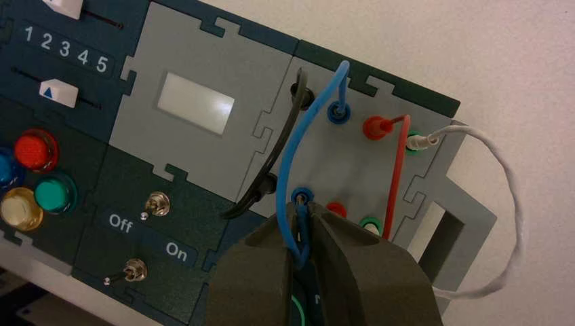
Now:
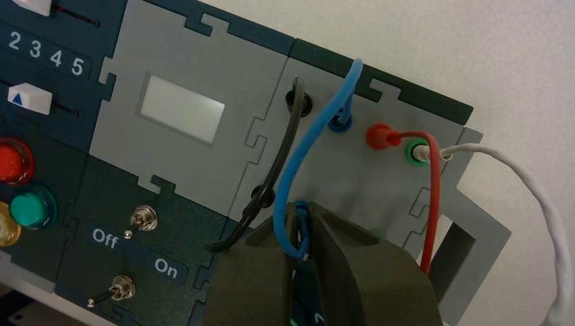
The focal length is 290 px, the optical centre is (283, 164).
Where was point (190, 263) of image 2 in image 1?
[199, 247]
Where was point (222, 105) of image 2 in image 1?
[232, 99]
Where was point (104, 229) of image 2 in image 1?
[119, 215]
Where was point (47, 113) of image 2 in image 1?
[72, 106]
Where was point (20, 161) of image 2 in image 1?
[46, 151]
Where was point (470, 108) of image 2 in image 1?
[457, 102]
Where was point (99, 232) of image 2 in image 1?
[115, 217]
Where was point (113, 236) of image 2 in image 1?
[128, 221]
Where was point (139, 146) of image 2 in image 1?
[155, 137]
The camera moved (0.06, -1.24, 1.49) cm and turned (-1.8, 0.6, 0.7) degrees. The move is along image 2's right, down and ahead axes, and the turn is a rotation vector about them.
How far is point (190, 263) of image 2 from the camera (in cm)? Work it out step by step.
In image 1: (199, 247)
Lens distortion: small
Without the rotation = (199, 247) rotated by (1.8, -0.6, -0.7) degrees = (197, 238)
Parallax in y = 238 - 263 = -25 px
Pixels from centre = 238 - 164 = 74 px
Depth = (focal length * move down - pixels from centre * move ahead) / parallax = (290 * (-1.24) - 74 * 1.49) / (-25) = (-359.6 - 110.26) / (-25) = -469.86 / (-25) = 18.8 cm
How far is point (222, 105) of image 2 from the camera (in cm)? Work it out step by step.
In image 1: (232, 99)
Lens distortion: small
Without the rotation = (232, 99) rotated by (1.8, -0.6, -0.7) degrees = (228, 90)
Parallax in y = 90 - 105 = -15 px
Pixels from centre = 90 - 164 = -74 px
Depth = (focal length * move down - pixels from centre * move ahead) / parallax = (290 * (-1.24) - (-74) * 1.49) / (-15) = (-359.6 - (-110.26)) / (-15) = -249.34 / (-15) = 16.6 cm
